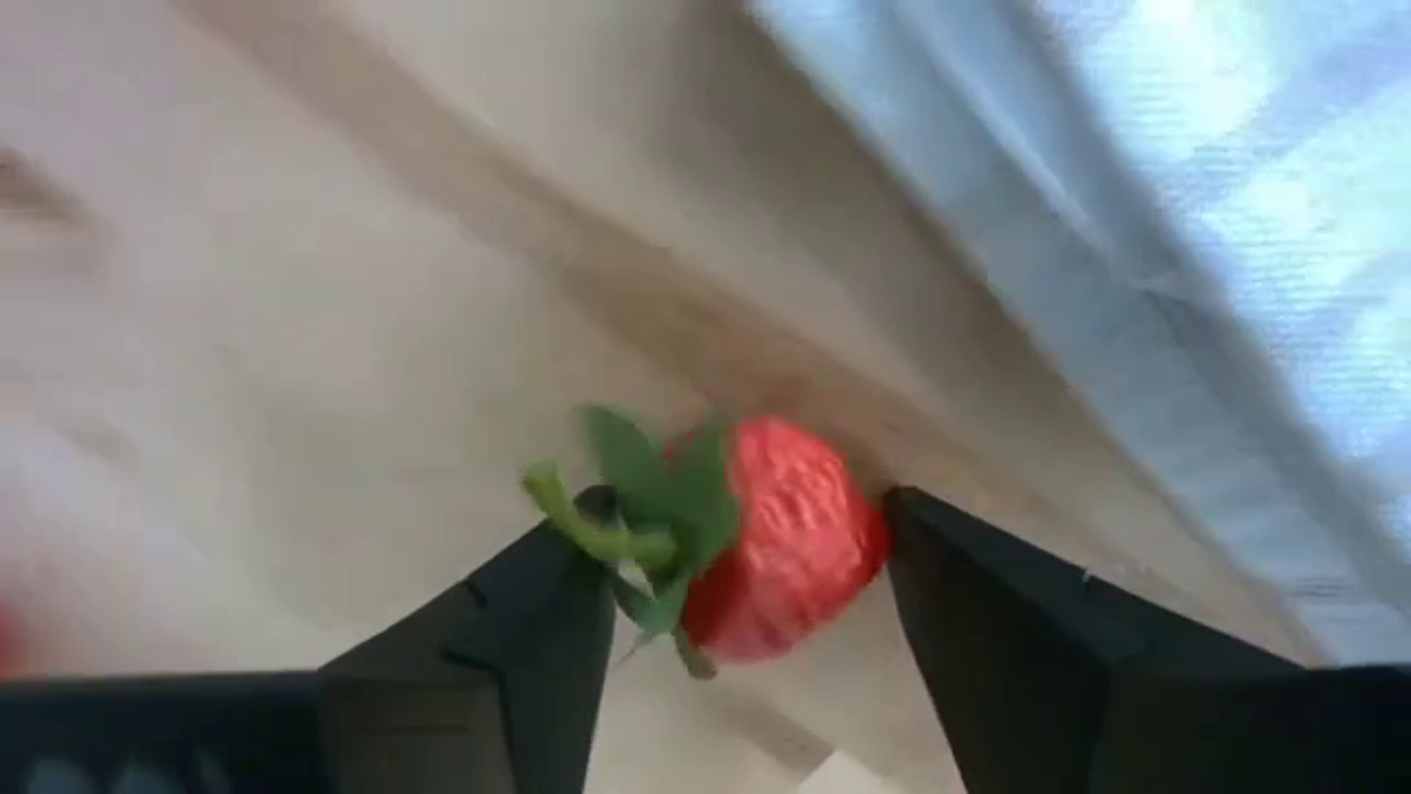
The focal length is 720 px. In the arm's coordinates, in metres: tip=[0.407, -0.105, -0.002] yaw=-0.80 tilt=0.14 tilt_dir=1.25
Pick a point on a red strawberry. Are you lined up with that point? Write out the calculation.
Red strawberry: pixel (759, 541)
Going straight down, the gripper lands at: (770, 516)
Gap right in the picture ~ -0.003 m
Gap up in the picture ~ 0.001 m
Picture right, in the arm's axes = (cos(yaw), sin(yaw)) = (cos(-0.80), sin(-0.80)) = (0.697, -0.717)
Picture up, in the arm's axes = (-sin(yaw), cos(yaw)) = (0.717, 0.697)
Move = gap right * picture right + gap up * picture up = -0.003 * (0.697, -0.717) + 0.001 * (0.717, 0.697) = (-0.001, 0.003) m
Goal = tip + move = (0.407, -0.105) + (-0.001, 0.003) = (0.406, -0.102) m
Distance to move = sqrt((-0.001)**2 + 0.003**2) = 0.003 m
Lined up (within 0.02 m)? 0.003 < 0.02, so yes
